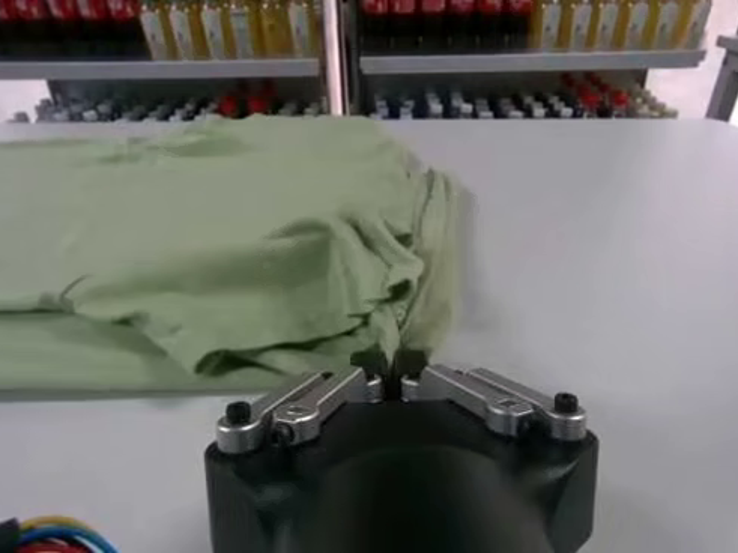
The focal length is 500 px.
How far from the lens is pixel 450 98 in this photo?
144.6cm

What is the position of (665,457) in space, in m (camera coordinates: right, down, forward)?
(0.113, 0.069, 0.181)

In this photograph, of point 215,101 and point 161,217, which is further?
point 215,101

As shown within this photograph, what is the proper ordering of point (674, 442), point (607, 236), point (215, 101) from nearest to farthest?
point (674, 442) < point (607, 236) < point (215, 101)

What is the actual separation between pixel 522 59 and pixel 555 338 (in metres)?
1.175

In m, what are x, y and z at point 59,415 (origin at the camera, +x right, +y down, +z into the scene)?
(-0.129, 0.058, 0.216)

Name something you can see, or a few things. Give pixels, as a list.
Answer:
- bunched cloth (218, 241)

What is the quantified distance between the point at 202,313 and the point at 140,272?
4.9cm

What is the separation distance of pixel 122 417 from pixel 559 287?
0.744ft

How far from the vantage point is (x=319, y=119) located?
1.750 feet

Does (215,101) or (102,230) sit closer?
(102,230)

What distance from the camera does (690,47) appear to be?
1.217 meters

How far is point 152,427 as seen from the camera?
20.7 centimetres

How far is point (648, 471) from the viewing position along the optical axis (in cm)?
17.7

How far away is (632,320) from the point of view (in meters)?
0.250

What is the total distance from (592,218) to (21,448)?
1.137 ft

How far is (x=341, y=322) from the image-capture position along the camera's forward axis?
261 millimetres

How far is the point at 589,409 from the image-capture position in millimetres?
203
